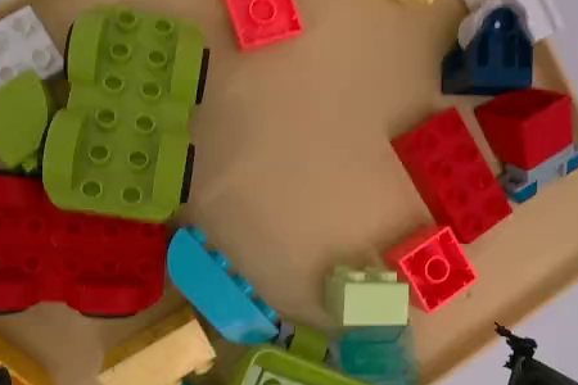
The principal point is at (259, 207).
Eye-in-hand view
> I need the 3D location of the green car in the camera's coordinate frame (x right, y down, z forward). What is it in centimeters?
(-5.8, -4.0, 21.3)
